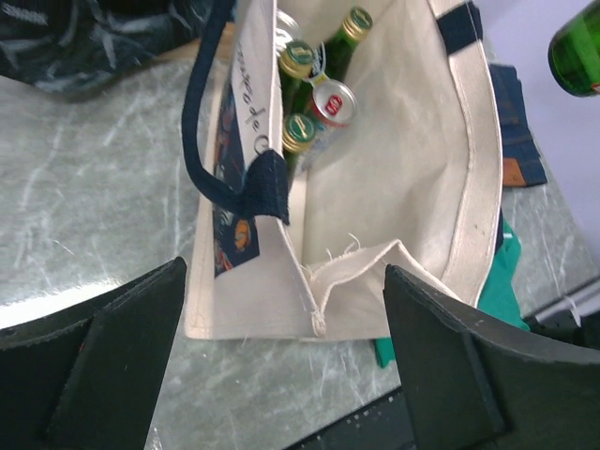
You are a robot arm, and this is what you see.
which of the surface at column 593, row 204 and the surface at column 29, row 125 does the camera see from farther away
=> surface at column 593, row 204
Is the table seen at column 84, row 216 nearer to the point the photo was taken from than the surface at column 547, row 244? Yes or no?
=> Yes
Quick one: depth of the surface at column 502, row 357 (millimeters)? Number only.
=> 62
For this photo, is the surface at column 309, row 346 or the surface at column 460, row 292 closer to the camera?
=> surface at column 460, row 292
